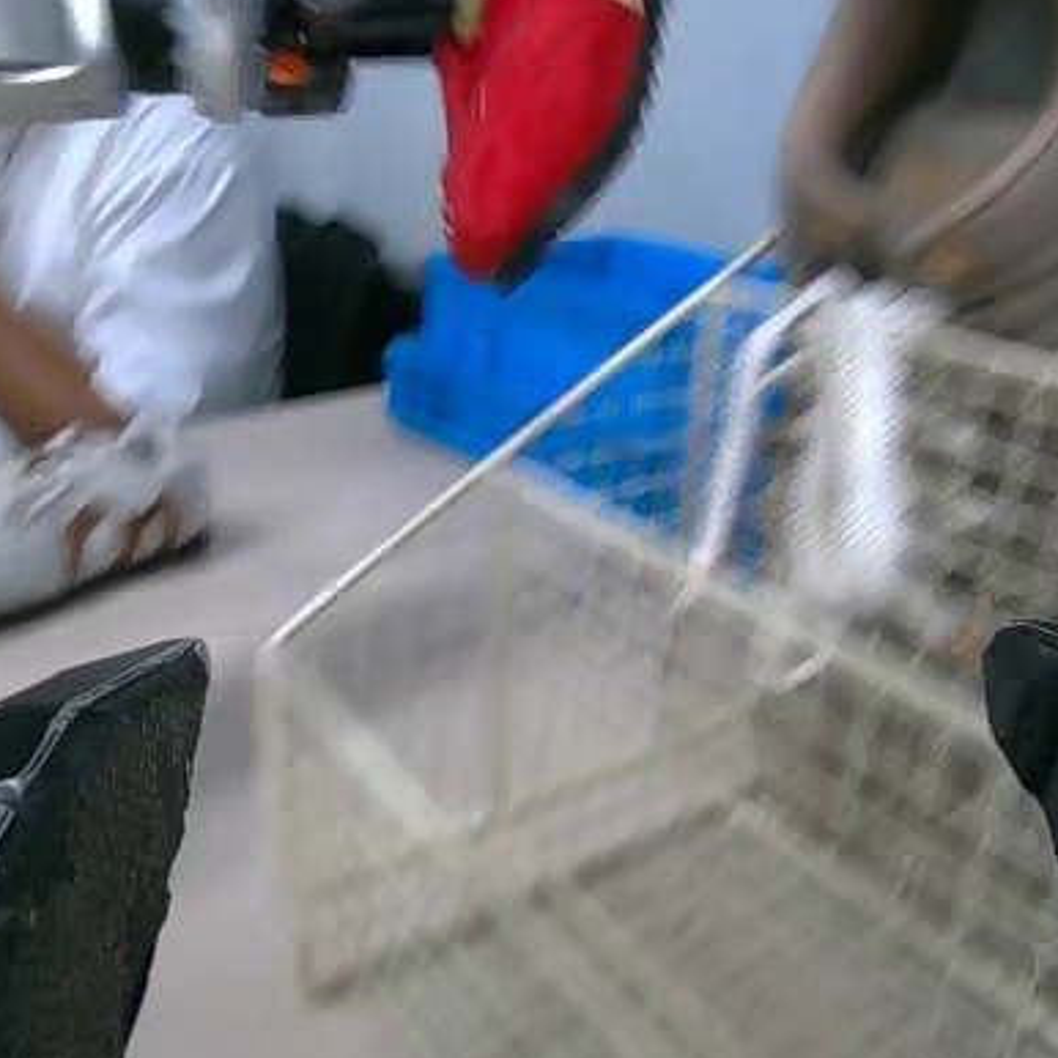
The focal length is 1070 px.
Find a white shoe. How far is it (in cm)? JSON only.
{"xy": [94, 508], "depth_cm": 48.1}
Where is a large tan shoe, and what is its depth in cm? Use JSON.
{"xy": [1001, 124], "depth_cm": 21.7}
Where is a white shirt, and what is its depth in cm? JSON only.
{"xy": [124, 231], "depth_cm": 81.5}
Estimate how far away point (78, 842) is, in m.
0.072
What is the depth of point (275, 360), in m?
0.871
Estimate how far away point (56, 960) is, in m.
0.068
